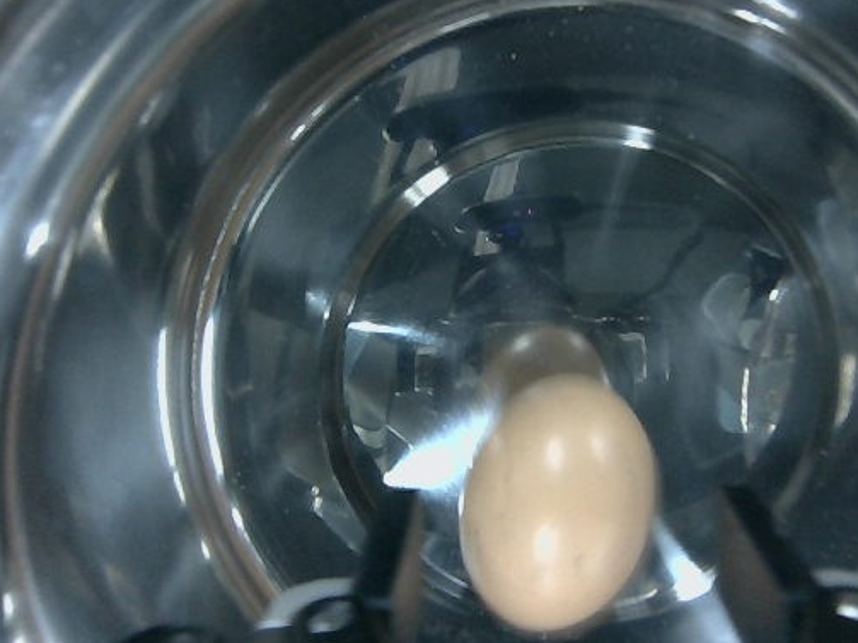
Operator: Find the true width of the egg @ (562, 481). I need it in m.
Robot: 0.040
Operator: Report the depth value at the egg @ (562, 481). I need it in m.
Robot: 0.153
